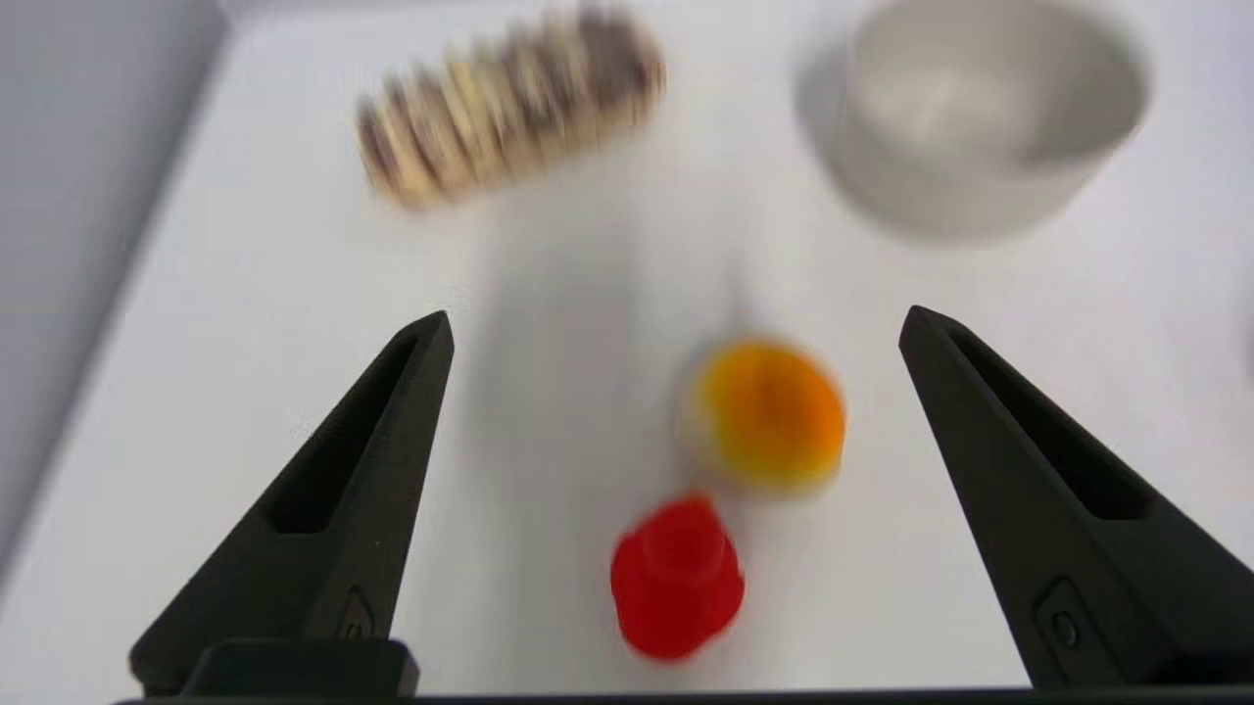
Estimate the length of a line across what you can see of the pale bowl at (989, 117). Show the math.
Real size ≈ 14.0 cm
Opposite edges: (809, 121), (1141, 121)
Size in pixels = 1141 − 809 = 332 px
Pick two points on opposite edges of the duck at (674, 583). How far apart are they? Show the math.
Real size ≈ 4.5 cm
Opposite edges: (642, 520), (705, 645)
Size in pixels = √((705 − 642)² + (645 − 520)²) = 140 px
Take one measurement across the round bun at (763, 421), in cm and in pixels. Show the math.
Real size ≈ 5.2 cm
Opposite edges: (733, 483), (798, 351)
Size in pixels = √((798 − 733)² + (483 − 351)²) = 147 px
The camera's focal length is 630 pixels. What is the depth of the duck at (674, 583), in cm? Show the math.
Distance from the camera = focal length × real size / size in pixels = 630 × 4.5 / 140 = 20.2 cm
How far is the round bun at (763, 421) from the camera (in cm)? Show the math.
Distance from the camera = focal length × real size / size in pixels = 630 × 5.2 / 147 = 22.3 cm
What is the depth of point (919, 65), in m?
0.30
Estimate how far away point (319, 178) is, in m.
0.34
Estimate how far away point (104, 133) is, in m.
0.33
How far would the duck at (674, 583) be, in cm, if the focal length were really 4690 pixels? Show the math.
Distance from the camera = focal length × real size / size in pixels = 4690 × 4.5 / 140 = 150.8 cm
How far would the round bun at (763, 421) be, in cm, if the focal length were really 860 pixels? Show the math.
Distance from the camera = focal length × real size / size in pixels = 860 × 5.2 / 147 = 30.4 cm
